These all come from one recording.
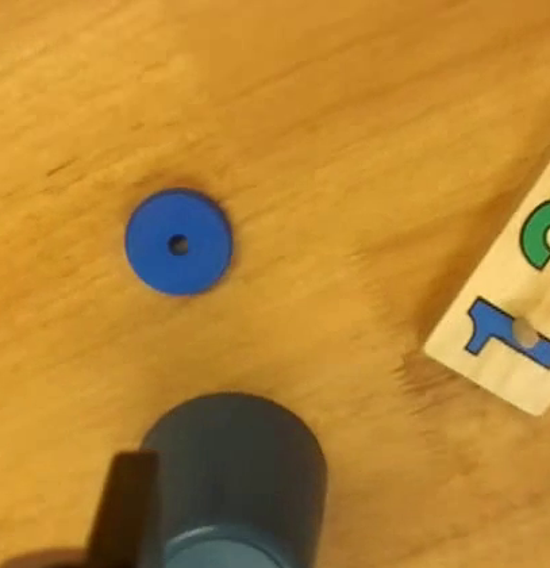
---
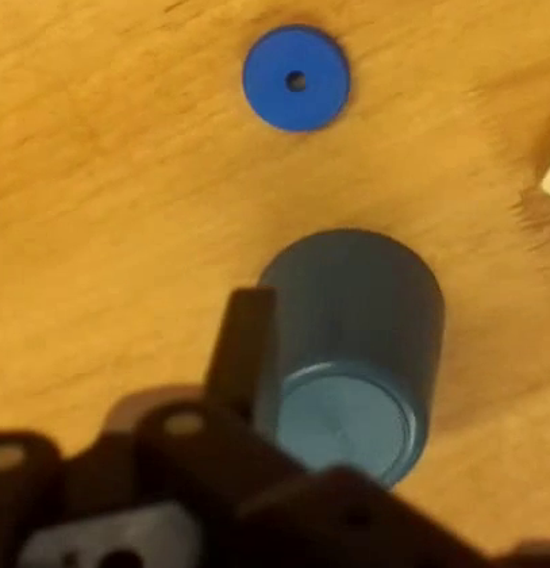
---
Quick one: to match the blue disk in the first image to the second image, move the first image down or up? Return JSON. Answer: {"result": "up"}
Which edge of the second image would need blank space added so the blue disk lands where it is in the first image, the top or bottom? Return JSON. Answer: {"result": "top"}
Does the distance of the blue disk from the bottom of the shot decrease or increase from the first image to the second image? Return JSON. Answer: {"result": "increase"}
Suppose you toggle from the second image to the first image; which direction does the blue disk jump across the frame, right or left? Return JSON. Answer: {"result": "left"}
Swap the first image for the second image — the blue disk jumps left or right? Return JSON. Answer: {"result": "right"}
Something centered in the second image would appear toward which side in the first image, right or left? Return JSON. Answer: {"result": "left"}
